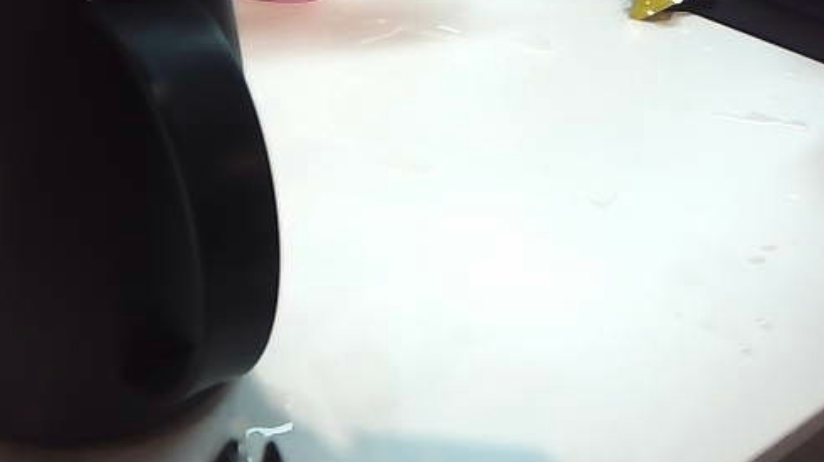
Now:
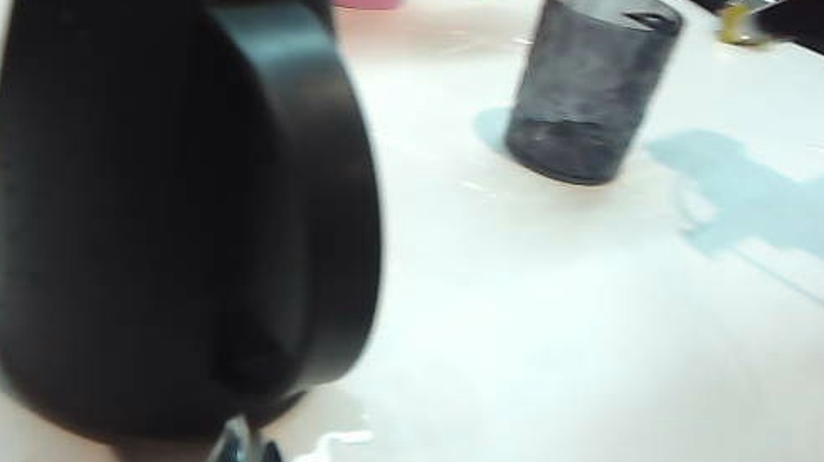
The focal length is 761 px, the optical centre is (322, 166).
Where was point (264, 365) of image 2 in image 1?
[179, 366]
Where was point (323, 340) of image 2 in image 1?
[229, 336]
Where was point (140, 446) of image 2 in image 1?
[58, 458]
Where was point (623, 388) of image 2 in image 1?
[543, 361]
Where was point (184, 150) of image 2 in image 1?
[77, 152]
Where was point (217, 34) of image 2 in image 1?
[102, 31]
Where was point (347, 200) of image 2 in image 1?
[243, 194]
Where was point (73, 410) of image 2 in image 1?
out of view
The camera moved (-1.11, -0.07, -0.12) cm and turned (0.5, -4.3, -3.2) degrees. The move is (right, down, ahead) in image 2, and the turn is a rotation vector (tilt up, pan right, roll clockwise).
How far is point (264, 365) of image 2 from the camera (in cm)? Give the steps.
In image 1: (179, 366)
Lens distortion: small
Without the rotation = (179, 366) rotated by (-0.5, 4.3, 3.2) degrees = (226, 364)
Shift in x = 226 − 264 = -38 px
Pixels from centre = 226 − 322 = -96 px
Depth = (focal length × move right − pixels from centre × move ahead) ÷ shift = (761 × (-1.11) − (-96) × (-0.12)) ÷ (-38) = (-844.71 − 11.52) ÷ (-38) = -856.23 ÷ (-38) = 22.5 cm
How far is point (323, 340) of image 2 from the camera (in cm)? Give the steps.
In image 1: (229, 336)
Lens distortion: small
Without the rotation = (229, 336) rotated by (-0.5, 4.3, 3.2) degrees = (277, 338)
Shift in x = 277 − 323 = -46 px
Pixels from centre = 277 − 322 = -45 px
Depth = (focal length × move right − pixels from centre × move ahead) ÷ shift = (761 × (-1.11) − (-45) × (-0.12)) ÷ (-46) = (-844.71 − 5.4) ÷ (-46) = -850.11 ÷ (-46) = 18.5 cm
